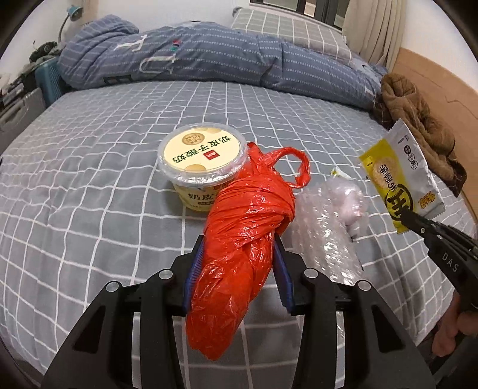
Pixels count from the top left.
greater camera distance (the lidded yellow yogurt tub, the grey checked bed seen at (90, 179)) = The grey checked bed
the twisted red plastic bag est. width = 43 millimeters
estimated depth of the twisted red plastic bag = 95 millimeters
